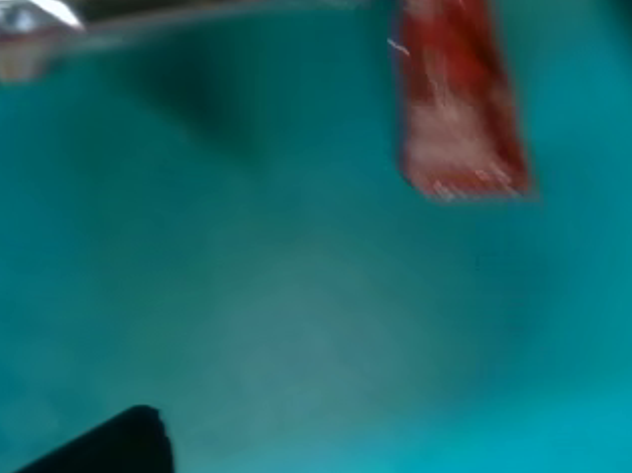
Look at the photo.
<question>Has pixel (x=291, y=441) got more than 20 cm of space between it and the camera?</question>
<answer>no</answer>
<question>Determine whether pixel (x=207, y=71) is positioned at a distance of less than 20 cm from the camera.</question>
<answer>yes</answer>
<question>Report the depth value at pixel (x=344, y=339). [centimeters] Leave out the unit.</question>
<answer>15</answer>
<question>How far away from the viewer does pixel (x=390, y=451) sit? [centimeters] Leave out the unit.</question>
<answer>16</answer>
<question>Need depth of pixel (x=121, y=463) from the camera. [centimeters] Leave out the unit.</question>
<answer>9</answer>
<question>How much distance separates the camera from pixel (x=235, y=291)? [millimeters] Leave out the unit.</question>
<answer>144</answer>
